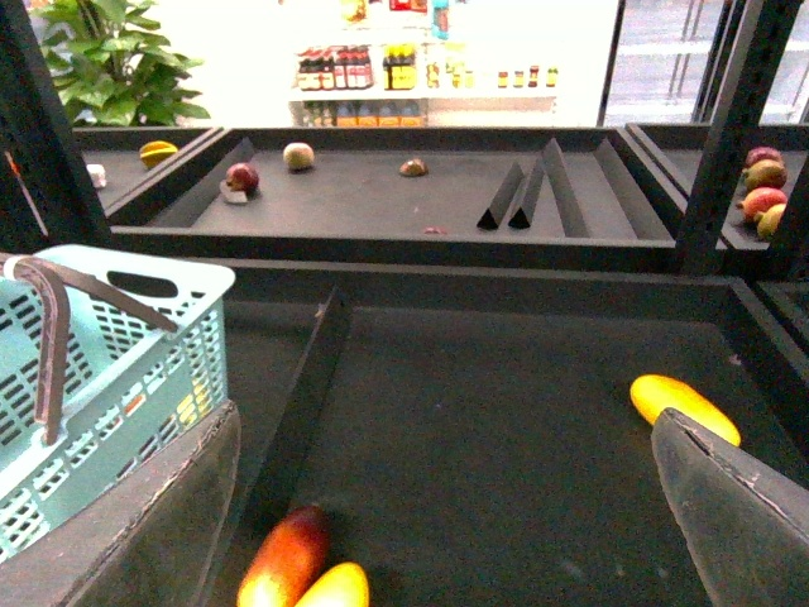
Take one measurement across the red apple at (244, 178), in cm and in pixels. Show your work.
Real size ≈ 7.7 cm
Edge pixels: (226, 178), (258, 178)
Size in the image = 258 - 226 = 32 px
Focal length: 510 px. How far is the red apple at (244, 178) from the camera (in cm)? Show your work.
Distance from the camera = focal length × real size / size in the image = 510 × 7.7 / 32 = 122.7 cm
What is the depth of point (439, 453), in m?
0.598
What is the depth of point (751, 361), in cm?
68.7
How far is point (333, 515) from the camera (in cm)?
53.0
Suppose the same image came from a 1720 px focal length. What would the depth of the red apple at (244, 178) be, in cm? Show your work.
Distance from the camera = focal length × real size / size in the image = 1720 × 7.7 / 32 = 413.9 cm
